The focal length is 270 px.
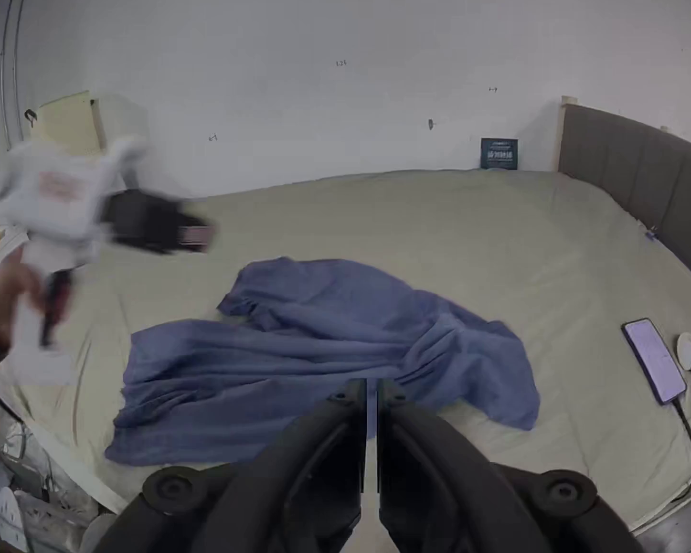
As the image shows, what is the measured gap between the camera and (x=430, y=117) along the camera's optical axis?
93.3 cm

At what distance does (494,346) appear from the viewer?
289 mm

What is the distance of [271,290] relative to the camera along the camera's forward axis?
0.510 meters

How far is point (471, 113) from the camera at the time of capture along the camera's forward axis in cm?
89.3

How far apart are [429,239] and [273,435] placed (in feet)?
1.574

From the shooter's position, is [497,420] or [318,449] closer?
[318,449]

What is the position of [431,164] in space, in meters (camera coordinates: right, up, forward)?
(0.361, 0.477, 1.048)

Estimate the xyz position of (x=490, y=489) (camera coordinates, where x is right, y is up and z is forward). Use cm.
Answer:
(3.0, -4.8, 4.2)

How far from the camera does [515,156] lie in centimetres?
95.5

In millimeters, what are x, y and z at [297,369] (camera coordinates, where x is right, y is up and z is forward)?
(-69, -131, 366)

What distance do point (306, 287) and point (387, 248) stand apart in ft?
0.635

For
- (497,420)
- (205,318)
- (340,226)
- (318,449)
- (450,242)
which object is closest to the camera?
(318,449)

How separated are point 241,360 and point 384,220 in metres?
0.474

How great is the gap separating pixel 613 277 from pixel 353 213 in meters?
0.659

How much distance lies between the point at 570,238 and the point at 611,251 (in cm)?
10.5

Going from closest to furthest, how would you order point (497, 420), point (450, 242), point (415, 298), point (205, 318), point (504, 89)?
point (497, 420)
point (415, 298)
point (205, 318)
point (450, 242)
point (504, 89)

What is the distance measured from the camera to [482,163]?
1006 mm

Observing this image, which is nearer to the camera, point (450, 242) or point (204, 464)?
point (204, 464)

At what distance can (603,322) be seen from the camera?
307 mm

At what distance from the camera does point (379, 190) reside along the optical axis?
85.0cm

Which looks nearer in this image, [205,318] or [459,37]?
[205,318]

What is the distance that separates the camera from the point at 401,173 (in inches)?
38.65

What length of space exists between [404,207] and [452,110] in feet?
1.871
